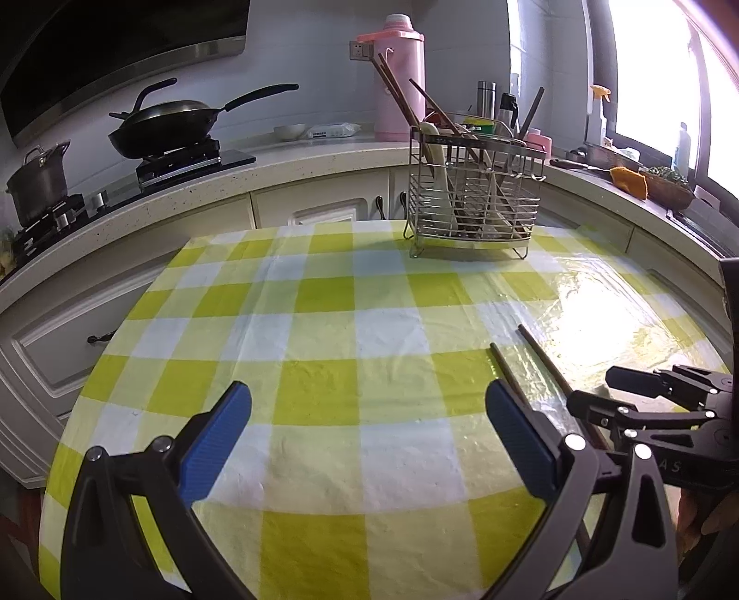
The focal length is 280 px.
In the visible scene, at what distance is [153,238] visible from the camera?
376 millimetres

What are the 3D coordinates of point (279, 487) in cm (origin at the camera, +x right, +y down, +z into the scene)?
(-5.1, 10.6, 13.3)

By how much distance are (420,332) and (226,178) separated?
38.2 cm

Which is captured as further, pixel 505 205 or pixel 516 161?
pixel 505 205

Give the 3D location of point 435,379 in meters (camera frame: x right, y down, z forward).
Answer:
(0.048, 0.054, 0.196)

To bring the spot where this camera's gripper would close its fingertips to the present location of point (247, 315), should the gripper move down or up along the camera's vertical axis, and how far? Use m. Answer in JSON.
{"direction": "up", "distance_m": 0.023}

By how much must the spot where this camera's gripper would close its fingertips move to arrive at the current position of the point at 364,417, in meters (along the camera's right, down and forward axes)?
(-0.002, 0.038, 0.042)

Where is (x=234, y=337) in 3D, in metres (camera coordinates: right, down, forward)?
(-0.118, 0.030, 0.232)

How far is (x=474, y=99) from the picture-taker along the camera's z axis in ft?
2.56

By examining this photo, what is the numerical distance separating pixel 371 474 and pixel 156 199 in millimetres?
467

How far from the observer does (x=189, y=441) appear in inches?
2.67

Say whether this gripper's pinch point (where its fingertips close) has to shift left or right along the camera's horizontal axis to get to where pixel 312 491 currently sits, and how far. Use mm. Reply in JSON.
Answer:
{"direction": "left", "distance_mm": 31}

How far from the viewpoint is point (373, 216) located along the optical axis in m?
0.61

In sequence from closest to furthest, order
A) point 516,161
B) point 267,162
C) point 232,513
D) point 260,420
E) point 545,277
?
point 232,513
point 260,420
point 516,161
point 545,277
point 267,162

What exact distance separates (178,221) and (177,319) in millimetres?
235

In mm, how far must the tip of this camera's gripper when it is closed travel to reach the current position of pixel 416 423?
64

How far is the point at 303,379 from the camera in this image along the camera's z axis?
0.20m

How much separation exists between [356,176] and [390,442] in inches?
19.82

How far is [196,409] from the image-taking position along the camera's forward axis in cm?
17.1

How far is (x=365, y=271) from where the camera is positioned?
31.3cm

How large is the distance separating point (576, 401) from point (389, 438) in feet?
0.42

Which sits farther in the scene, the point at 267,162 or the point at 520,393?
the point at 267,162

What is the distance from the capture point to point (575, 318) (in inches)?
9.55

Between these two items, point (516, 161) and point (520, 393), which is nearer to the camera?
point (520, 393)

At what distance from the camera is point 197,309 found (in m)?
0.26

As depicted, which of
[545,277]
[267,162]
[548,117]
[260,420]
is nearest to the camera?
[260,420]

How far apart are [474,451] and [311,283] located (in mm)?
224
